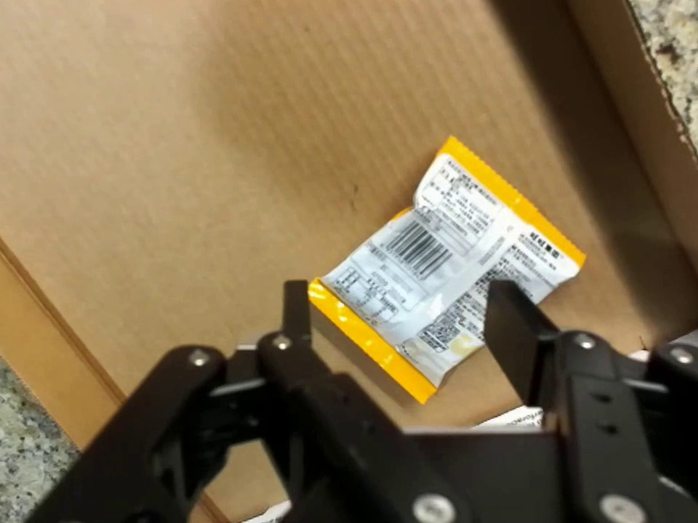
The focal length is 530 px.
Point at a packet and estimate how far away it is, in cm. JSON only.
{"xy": [400, 296], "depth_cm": 26.3}
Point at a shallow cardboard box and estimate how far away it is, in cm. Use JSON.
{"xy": [129, 158], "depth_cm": 27.9}
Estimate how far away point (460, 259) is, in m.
0.251
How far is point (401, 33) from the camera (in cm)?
24.5
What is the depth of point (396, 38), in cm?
24.6
